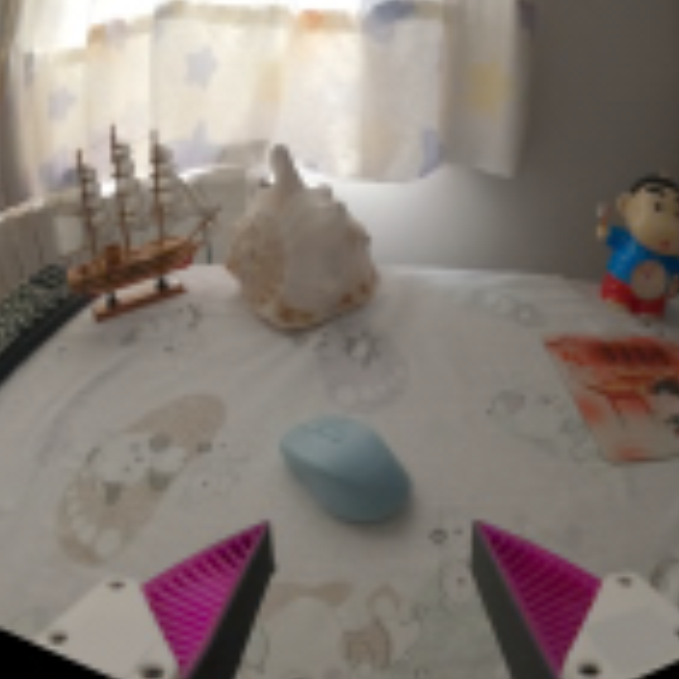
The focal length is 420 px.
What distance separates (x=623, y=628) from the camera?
62 millimetres

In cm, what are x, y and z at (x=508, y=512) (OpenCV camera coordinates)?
(12.1, 12.5, 26.9)

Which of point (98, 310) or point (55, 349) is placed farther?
point (98, 310)

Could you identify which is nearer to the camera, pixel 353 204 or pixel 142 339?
pixel 142 339

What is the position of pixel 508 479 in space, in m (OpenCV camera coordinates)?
(0.130, 0.107, 0.295)

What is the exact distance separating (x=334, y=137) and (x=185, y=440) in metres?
0.54

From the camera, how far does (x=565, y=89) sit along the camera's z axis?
61.1cm

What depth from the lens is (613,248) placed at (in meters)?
0.52

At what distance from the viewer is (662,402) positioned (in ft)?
1.18

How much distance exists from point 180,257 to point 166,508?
1.114 ft

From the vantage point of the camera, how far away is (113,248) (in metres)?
0.45

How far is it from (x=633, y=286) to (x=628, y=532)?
402 mm

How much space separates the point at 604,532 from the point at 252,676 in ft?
0.86

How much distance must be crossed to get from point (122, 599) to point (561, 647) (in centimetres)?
10.9

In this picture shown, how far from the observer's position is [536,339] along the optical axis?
460 millimetres

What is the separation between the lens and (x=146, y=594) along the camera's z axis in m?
0.09

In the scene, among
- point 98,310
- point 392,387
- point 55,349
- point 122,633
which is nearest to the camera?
point 122,633

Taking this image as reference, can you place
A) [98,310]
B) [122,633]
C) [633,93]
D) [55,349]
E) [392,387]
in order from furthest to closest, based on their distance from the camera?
[633,93]
[98,310]
[55,349]
[392,387]
[122,633]

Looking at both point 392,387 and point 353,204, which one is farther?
point 353,204

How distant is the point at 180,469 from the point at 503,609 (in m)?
0.27

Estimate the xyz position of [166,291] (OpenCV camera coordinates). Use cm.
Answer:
(-22.8, -6.6, 52.0)

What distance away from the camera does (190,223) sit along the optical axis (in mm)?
514

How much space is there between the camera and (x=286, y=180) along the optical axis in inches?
17.81
